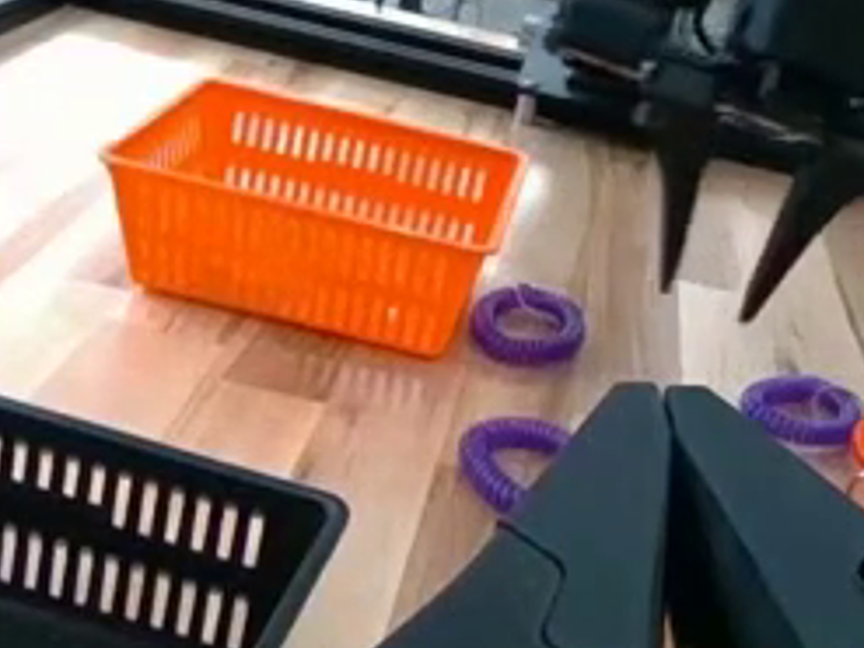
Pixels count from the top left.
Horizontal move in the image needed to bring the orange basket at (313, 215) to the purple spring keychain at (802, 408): right.
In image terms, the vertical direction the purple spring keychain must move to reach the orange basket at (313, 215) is up.
